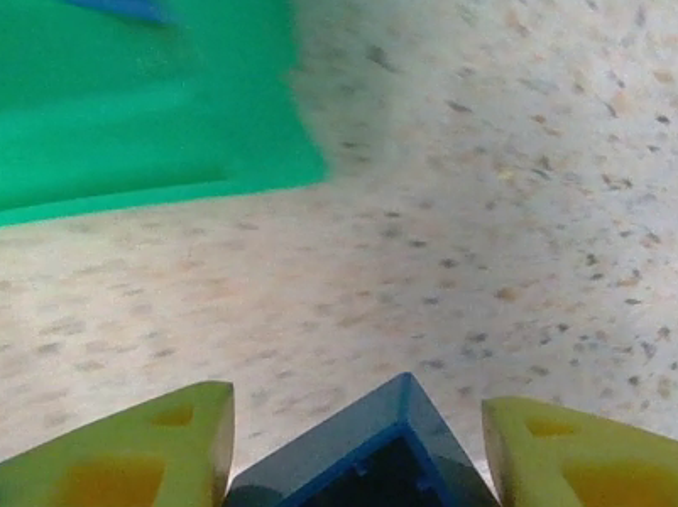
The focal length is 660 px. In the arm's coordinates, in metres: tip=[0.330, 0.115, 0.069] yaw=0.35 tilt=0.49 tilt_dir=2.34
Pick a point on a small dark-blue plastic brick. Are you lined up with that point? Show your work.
Small dark-blue plastic brick: pixel (359, 499)
Spot straight below the gripper: (369, 421)
Error right in the image ≈ 0.002 m
Error up in the image ≈ -0.003 m
Image right, in the arm's axes = (cos(yaw), sin(yaw)) = (cos(0.35), sin(0.35)) = (0.939, 0.343)
Image up, in the arm's axes = (-sin(yaw), cos(yaw)) = (-0.343, 0.939)
Move = error right × image right + error up × image up = 0.002 × (0.939, 0.343) + (-0.003) × (-0.343, 0.939) = (0.003, -0.002) m
Goal = tip + move = (0.330, 0.115) + (0.003, -0.002) = (0.333, 0.113) m
Length of the move = √(0.003² + (-0.002)²) = 0.004 m
Lined up (within 0.02 m)? 0.004 < 0.02, so yes
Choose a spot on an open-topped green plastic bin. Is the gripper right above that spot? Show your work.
Open-topped green plastic bin: pixel (36, 144)
Spot straight below the gripper: (369, 421)
Error right in the image ≈ -0.061 m
Error up in the image ≈ 0.040 m
Image right, in the arm's axes = (cos(yaw), sin(yaw)) = (cos(0.35), sin(0.35)) = (0.939, 0.343)
Image up, in the arm's axes = (-sin(yaw), cos(yaw)) = (-0.343, 0.939)
Move = error right × image right + error up × image up = -0.061 × (0.939, 0.343) + 0.040 × (-0.343, 0.939) = (-0.071, 0.017) m
Goal = tip + move = (0.330, 0.115) + (-0.071, 0.017) = (0.259, 0.132) m
Length of the move = √((-0.071)² + 0.017²) = 0.073 m
Lined up (within 0.02 m)? 0.073 ≥ 0.02, so no
